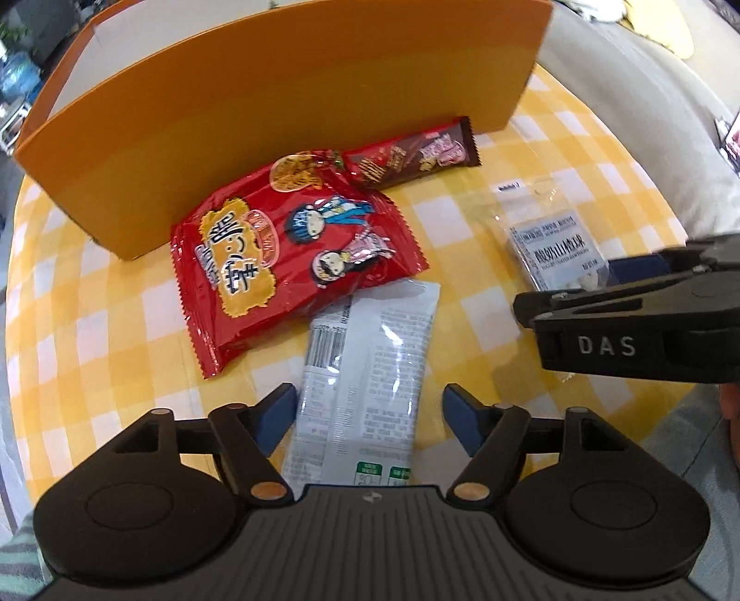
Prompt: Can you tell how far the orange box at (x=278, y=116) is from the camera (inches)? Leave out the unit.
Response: 6

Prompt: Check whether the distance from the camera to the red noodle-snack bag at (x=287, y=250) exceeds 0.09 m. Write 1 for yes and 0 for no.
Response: 1

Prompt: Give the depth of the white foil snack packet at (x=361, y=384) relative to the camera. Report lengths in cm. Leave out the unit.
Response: 16

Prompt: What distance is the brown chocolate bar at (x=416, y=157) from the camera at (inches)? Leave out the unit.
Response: 8

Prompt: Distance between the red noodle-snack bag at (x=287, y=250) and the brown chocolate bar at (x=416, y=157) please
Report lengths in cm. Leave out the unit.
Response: 10

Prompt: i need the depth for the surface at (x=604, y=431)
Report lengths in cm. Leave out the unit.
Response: 7

